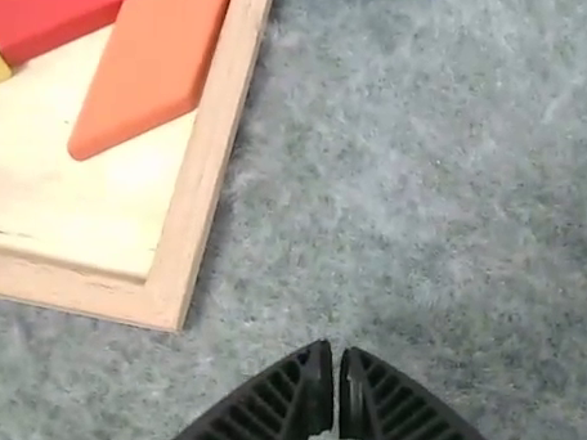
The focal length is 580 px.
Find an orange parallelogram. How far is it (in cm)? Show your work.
Position in the image: (155, 58)
Endpoints: (108, 41), (206, 79)
Apparent size = √((206 - 108)² + (79 - 41)²) = 105 px
Actual size ≈ 2.9 cm
Depth = focal length × actual size / apparent size = 580 × 2.9 / 105 = 16.0 cm
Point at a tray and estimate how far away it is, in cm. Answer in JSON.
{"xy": [198, 212], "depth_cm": 15.7}
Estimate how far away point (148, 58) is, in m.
0.164
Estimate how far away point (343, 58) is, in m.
0.181
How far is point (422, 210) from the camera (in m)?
0.173
